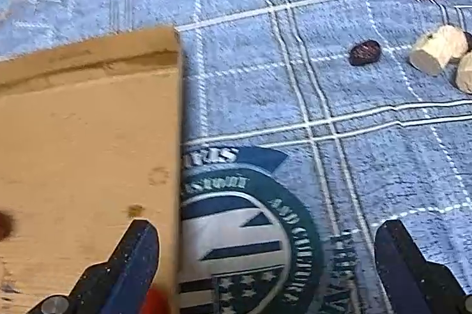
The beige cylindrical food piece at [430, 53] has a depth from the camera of 269 mm.
